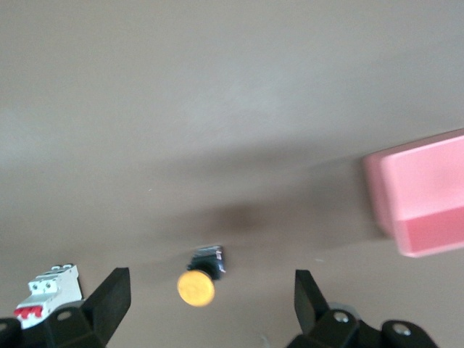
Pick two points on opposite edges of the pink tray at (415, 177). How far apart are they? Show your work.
Real span ≈ 12.6 cm
Opposite edges: (413, 142), (436, 252)
Span in the image = √((436 − 413)² + (252 − 142)²) = 112 px
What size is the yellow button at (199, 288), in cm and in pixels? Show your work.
Real span ≈ 3.9 cm
Opposite edges: (177, 288), (214, 288)
Span in the image = 214 − 177 = 37 px
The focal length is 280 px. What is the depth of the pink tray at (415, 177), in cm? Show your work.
Depth = focal length × real span ÷ span in the image = 280 × 12.6 ÷ 112 = 31.5 cm
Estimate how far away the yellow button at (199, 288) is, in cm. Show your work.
Depth = focal length × real span ÷ span in the image = 280 × 3.9 ÷ 37 = 29.5 cm
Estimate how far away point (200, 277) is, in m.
0.294
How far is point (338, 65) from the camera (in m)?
0.326
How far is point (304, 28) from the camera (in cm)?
32.2
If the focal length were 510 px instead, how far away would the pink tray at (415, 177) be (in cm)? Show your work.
Depth = focal length × real span ÷ span in the image = 510 × 12.6 ÷ 112 = 57.4 cm
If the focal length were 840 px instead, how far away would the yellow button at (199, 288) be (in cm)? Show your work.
Depth = focal length × real span ÷ span in the image = 840 × 3.9 ÷ 37 = 88.5 cm
